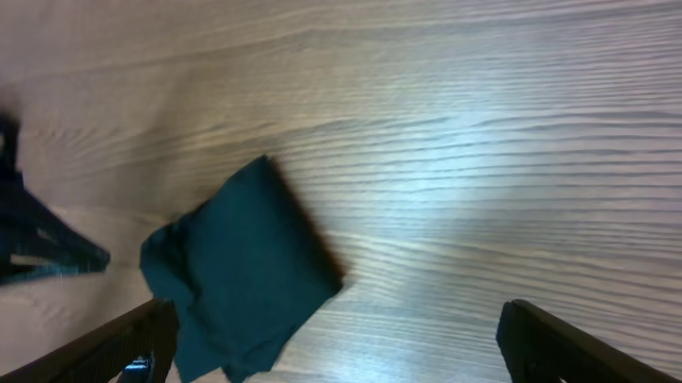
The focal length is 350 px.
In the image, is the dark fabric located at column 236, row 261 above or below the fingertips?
Above.

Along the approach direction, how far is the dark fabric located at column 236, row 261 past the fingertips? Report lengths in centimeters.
About 24.7 cm.

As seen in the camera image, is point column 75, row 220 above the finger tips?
Yes.

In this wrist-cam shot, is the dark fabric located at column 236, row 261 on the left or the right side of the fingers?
Left.

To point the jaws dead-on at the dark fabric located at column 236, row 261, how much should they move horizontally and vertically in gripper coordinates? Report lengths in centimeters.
Left: 11.6 cm; down: 16.2 cm.

